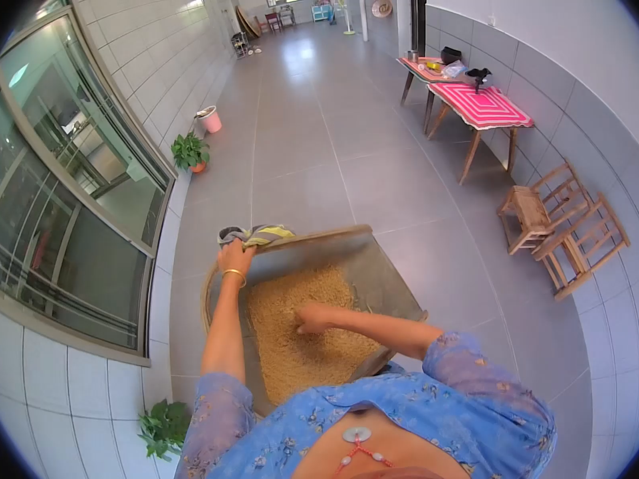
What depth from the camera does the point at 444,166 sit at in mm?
1863

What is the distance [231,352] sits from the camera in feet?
1.204

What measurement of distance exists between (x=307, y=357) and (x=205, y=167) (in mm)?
2430

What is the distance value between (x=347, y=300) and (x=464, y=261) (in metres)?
1.220

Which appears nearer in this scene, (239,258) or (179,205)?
(239,258)

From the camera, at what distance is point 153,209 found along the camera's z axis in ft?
6.362

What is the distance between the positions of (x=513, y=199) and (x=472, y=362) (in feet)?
5.660

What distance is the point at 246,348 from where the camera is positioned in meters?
0.605

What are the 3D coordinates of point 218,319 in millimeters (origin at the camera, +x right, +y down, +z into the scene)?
(-187, 147, 411)

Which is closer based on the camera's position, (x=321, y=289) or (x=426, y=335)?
(x=426, y=335)

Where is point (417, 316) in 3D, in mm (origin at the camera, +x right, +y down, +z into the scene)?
(235, 186, 539)

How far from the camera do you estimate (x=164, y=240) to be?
1.819m

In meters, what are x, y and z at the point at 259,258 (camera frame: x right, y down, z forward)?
(-0.171, 0.054, 0.687)

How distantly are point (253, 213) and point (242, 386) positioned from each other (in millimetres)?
1786

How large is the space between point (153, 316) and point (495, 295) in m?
2.417

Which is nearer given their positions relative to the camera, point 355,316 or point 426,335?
point 426,335

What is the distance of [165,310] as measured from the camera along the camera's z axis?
159.7cm

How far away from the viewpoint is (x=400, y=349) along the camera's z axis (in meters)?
0.381

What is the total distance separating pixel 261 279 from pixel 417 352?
0.502 metres

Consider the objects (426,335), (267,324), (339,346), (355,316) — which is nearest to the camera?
(426,335)

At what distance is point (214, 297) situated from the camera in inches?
22.54

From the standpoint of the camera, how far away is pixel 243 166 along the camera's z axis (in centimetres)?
234.3

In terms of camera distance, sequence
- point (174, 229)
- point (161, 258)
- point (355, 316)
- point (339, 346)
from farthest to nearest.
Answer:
point (174, 229) > point (161, 258) > point (339, 346) > point (355, 316)
